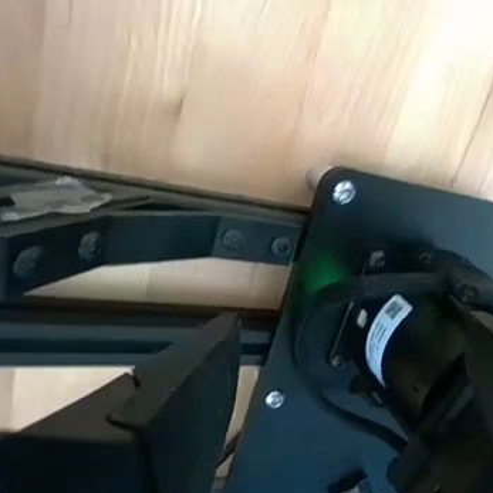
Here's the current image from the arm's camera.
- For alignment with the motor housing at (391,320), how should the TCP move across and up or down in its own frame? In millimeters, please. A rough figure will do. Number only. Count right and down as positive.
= [20, 34]
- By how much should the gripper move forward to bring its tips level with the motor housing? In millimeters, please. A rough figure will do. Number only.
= 69
